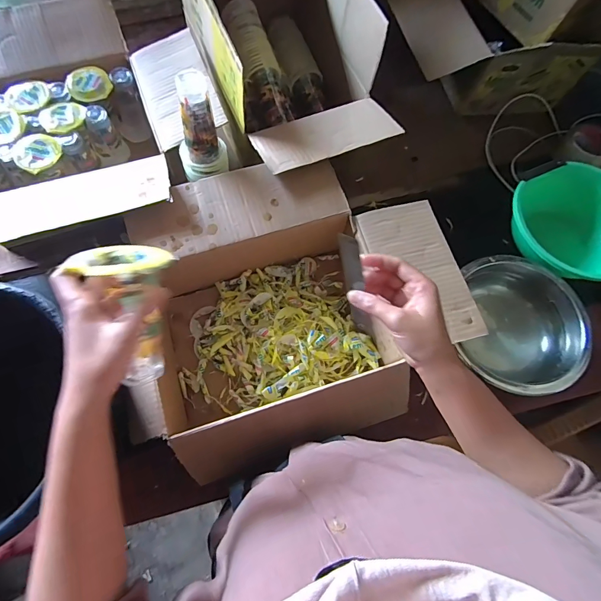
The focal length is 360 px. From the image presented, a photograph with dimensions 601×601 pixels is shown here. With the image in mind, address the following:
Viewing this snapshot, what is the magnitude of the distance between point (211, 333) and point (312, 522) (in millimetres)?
392

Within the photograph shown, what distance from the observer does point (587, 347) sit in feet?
1.916

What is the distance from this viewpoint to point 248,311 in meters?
0.588

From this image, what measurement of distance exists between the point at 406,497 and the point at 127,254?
0.289 meters

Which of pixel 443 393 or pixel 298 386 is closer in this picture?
pixel 443 393

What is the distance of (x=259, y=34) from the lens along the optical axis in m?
0.685

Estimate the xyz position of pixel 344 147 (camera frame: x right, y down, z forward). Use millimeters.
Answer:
(65, -238, 577)

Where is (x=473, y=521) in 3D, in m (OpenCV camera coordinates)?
(0.106, 0.137, 0.229)

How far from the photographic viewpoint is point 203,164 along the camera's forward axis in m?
0.570

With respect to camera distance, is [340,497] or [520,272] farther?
[520,272]

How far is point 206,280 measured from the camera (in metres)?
0.610

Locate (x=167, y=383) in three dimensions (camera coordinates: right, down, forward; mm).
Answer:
(-213, 133, 561)

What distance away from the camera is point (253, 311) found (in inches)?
23.86

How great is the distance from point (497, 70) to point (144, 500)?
0.978m

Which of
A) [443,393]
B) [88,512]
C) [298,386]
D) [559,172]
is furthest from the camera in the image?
[559,172]

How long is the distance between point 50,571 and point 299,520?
0.181 metres

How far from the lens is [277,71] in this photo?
68.9 centimetres

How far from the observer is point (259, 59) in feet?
2.228

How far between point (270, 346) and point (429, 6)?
75.0 cm

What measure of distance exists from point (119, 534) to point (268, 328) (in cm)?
33.8

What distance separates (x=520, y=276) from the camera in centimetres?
64.3

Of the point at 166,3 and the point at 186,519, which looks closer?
the point at 166,3

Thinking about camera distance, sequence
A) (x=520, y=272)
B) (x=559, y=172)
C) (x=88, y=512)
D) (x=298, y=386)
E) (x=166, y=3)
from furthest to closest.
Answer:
(x=166, y=3), (x=559, y=172), (x=520, y=272), (x=298, y=386), (x=88, y=512)
